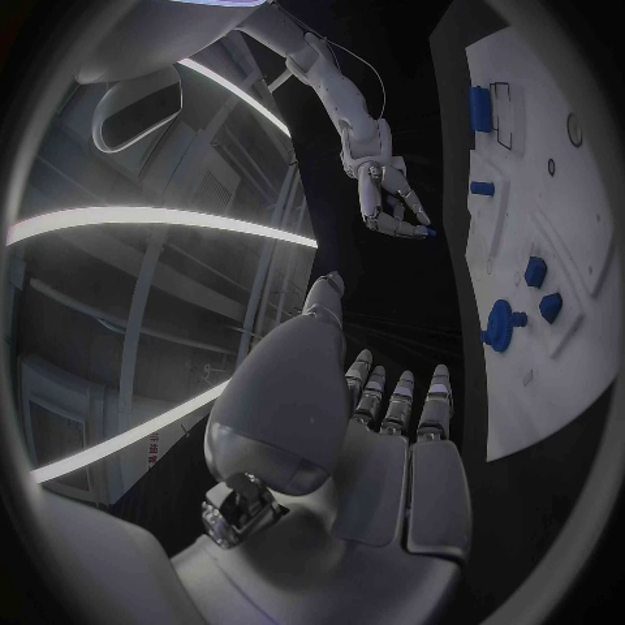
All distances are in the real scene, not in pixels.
distance from the spot at pixel x=225, y=189 to the spot at pixel x=336, y=232: 1.94 m
closest between the spot at pixel x=262, y=163 and the spot at pixel x=336, y=232: the spot at pixel x=336, y=232
range to the spot at pixel x=466, y=367: 0.30 m
